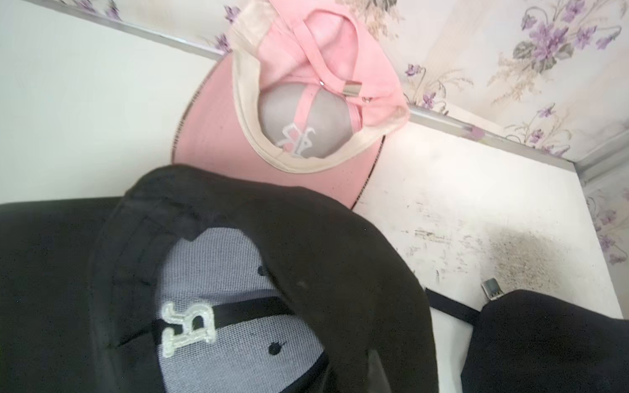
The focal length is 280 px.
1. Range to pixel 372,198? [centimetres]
31.0 cm
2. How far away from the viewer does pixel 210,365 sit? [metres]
0.195 m
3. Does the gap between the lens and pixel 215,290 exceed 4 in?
yes
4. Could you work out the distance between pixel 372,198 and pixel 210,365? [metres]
0.204 m
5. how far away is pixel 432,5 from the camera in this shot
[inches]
12.2 in
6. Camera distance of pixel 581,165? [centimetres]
42.7 cm
